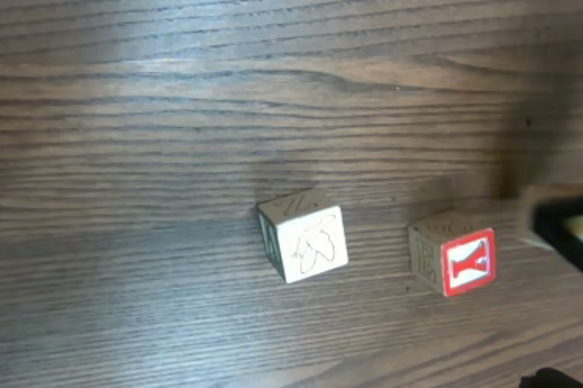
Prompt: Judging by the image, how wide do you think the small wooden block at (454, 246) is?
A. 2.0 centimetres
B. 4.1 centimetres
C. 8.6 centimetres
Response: B.

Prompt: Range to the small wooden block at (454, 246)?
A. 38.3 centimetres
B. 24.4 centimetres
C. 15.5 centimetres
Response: B.

